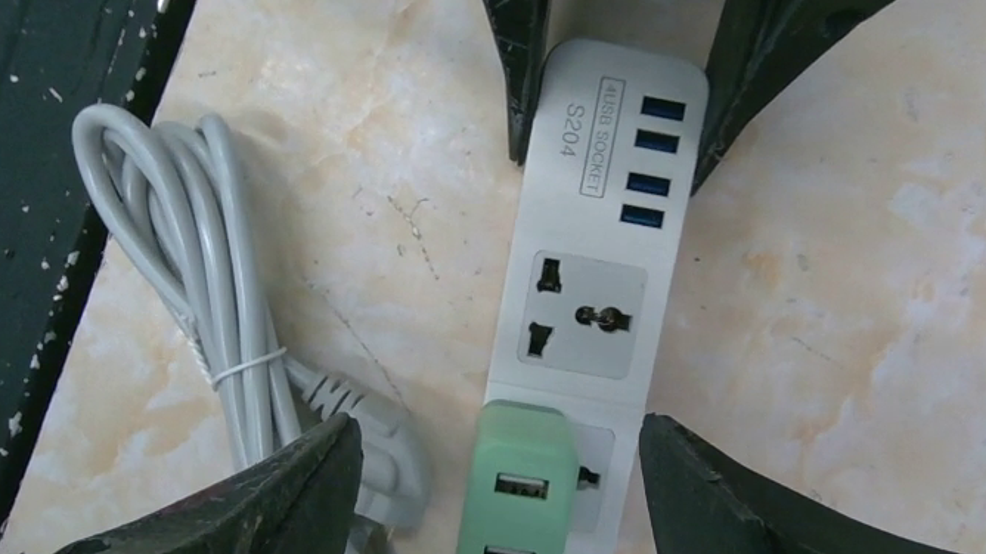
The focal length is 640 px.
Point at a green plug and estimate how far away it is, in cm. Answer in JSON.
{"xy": [523, 473], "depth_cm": 15.0}
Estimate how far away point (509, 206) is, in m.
0.216
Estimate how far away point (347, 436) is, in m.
0.137
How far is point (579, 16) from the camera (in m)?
0.208
